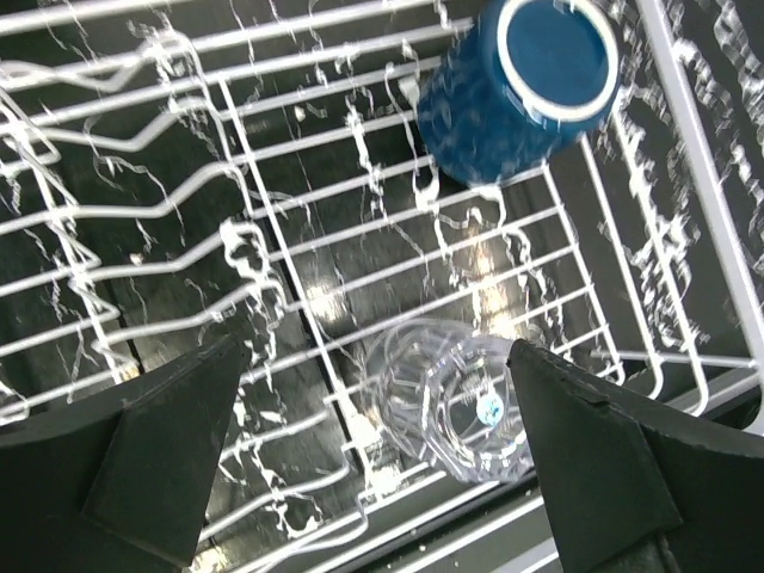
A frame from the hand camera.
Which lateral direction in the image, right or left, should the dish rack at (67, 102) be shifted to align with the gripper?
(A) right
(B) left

(A) right

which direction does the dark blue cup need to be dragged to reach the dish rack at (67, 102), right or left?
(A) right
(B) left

(B) left

